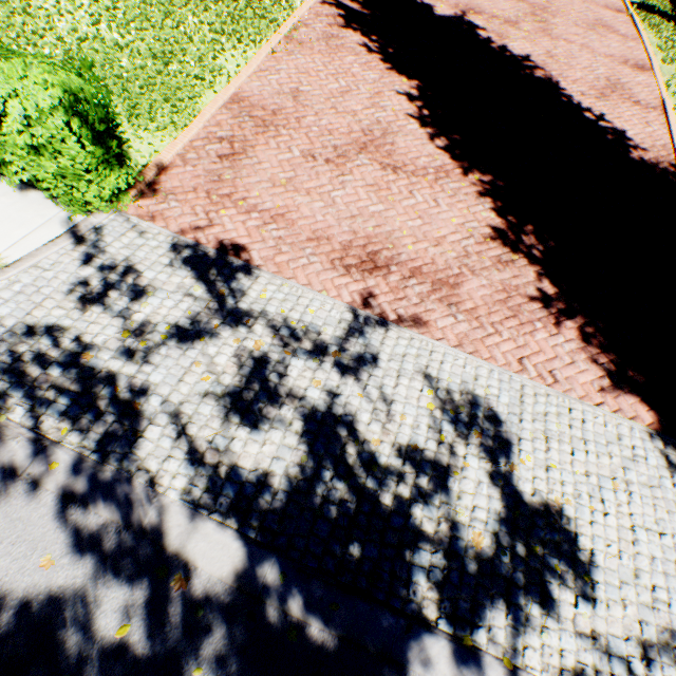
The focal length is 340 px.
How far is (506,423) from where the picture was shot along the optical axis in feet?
14.9

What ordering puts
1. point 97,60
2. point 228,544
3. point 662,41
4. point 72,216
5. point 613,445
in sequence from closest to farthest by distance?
point 228,544
point 613,445
point 72,216
point 97,60
point 662,41

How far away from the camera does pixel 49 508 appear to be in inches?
128

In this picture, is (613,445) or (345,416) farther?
(613,445)

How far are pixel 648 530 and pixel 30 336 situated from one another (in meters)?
7.81

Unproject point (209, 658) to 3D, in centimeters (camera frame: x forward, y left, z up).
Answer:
(291, 110, -276)

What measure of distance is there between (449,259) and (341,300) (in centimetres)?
212

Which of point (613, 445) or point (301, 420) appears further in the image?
point (613, 445)

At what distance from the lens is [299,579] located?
10.8 feet

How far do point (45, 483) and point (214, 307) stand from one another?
8.51 ft

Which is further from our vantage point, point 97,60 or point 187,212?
point 97,60

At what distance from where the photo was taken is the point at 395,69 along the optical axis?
8.20 metres

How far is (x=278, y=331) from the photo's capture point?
470cm

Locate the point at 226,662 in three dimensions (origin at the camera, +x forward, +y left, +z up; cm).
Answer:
(291, 96, -280)

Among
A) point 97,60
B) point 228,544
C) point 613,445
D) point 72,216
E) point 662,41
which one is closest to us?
point 228,544

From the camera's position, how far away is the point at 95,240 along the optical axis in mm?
4980

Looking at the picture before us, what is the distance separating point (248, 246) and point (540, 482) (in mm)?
5262

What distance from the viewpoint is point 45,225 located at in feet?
16.1

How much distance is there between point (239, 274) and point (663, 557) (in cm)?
647

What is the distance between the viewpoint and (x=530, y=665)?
324 cm

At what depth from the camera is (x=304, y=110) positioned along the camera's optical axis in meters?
7.11

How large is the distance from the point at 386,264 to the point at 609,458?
4.16m

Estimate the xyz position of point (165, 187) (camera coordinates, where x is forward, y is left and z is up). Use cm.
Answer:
(578, 295, 257)
